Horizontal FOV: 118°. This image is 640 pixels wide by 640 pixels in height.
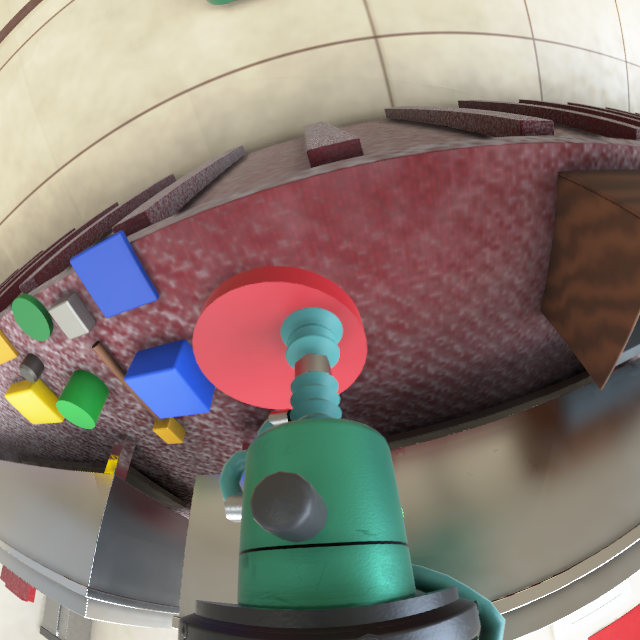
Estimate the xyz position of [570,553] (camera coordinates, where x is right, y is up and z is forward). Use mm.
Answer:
(231, -215, 160)

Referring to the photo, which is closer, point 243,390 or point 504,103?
point 243,390

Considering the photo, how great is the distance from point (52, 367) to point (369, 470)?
52.5 cm

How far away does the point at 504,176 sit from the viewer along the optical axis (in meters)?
0.233

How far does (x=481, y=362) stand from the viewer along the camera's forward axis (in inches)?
15.22

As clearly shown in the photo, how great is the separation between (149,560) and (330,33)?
1.305 meters

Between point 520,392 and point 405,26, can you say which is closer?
point 520,392

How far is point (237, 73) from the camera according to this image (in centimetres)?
70.0

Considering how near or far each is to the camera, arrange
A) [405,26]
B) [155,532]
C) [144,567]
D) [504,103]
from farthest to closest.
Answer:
1. [405,26]
2. [504,103]
3. [155,532]
4. [144,567]

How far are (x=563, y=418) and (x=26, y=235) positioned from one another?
1787 millimetres

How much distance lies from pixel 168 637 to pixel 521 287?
445.8cm

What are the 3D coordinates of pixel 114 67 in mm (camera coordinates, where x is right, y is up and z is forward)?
(-666, 819, 609)

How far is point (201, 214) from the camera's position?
247mm

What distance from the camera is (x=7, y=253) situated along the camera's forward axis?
0.940m

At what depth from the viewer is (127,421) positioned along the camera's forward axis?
0.441 m

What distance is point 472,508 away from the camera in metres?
0.236

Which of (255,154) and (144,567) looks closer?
(144,567)

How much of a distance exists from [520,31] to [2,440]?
2.184 meters

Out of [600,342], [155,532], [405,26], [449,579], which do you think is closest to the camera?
[449,579]

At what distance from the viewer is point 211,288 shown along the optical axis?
295mm

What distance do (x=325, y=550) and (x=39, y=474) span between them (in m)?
0.693

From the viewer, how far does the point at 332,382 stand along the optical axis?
99mm

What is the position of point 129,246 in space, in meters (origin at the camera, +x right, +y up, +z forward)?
(-0.182, 0.070, 0.253)
